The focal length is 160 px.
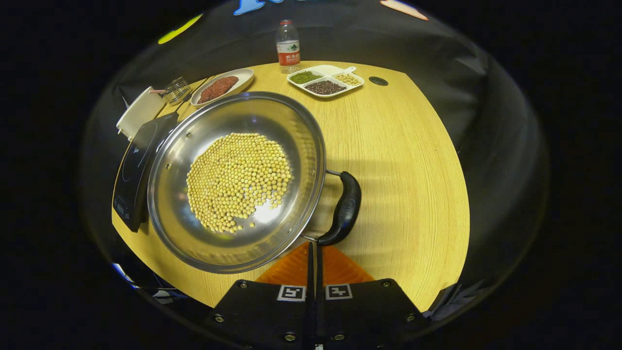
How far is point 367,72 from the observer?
1.131 feet

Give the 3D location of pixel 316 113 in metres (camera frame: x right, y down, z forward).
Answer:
(0.008, -0.136, 0.267)

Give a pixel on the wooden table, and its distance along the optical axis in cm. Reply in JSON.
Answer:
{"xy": [408, 160], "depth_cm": 21.5}

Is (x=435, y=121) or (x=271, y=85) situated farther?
(x=271, y=85)

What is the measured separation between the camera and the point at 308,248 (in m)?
0.128

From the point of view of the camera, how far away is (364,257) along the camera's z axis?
161 millimetres

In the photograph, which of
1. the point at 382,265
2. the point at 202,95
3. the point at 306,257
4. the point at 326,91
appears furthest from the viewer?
the point at 202,95

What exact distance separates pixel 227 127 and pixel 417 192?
33.4cm

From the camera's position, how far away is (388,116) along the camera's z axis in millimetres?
257

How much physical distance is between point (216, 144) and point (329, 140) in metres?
0.194

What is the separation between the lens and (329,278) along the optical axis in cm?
8.3

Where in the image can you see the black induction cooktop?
(133,170)

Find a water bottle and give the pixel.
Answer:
[288, 43]

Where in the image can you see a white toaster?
[138,111]

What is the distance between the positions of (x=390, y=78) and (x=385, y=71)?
67 mm

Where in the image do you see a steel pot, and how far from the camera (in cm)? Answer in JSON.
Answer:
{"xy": [291, 126], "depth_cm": 19.9}

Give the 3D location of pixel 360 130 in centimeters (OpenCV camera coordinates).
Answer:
(8.3, -9.3, 24.4)

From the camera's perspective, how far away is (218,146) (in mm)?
229

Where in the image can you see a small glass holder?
[176, 89]

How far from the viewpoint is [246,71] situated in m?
0.349

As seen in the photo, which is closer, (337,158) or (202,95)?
(337,158)

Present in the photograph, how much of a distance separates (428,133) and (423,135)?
0.023m

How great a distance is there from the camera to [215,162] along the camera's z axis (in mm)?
221
